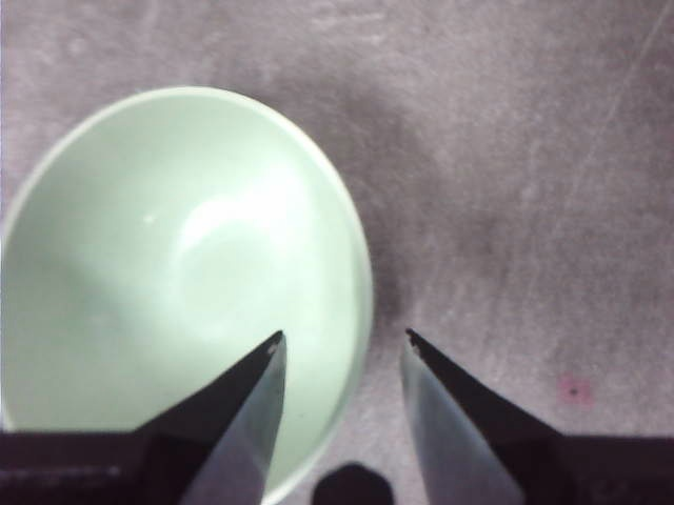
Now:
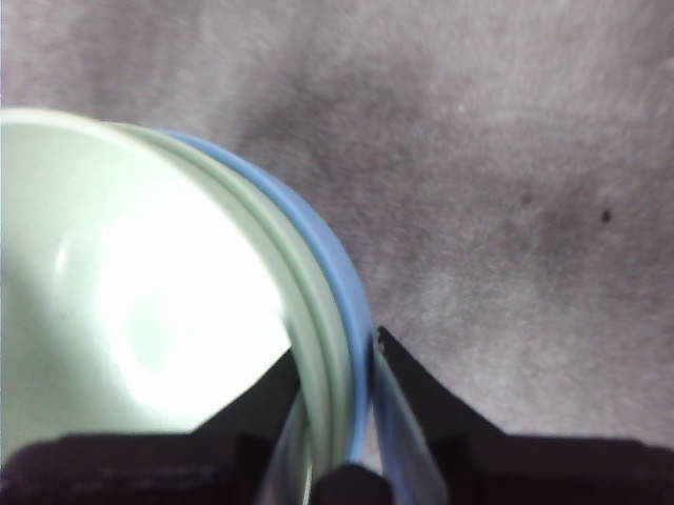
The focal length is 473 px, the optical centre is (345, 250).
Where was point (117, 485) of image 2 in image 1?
on the gripper
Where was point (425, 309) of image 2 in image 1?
hidden
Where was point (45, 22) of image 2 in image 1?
out of view
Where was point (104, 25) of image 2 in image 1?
out of view
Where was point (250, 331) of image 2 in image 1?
out of view
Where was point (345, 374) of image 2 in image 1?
moved
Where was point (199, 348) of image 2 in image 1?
out of view
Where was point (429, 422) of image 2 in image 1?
on the gripper
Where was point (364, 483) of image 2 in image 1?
on the gripper
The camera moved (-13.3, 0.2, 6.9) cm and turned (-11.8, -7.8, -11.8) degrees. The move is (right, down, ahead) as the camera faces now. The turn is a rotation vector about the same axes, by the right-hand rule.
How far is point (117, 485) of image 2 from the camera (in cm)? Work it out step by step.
Same point in image 1: it moves with the camera, so can't triangulate
Depth ≈ 5.2 cm
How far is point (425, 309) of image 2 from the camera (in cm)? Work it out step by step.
Same point in image 1: hidden, so can't triangulate
Depth ≈ 17.3 cm
